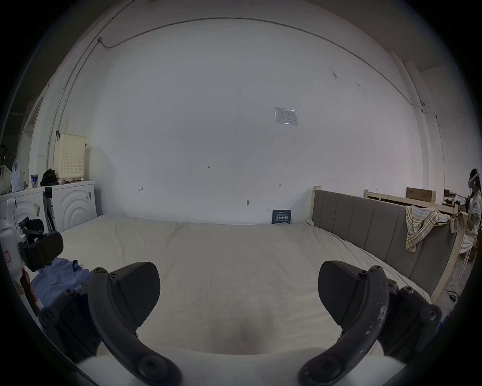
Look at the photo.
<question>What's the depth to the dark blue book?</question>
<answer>1224 millimeters</answer>
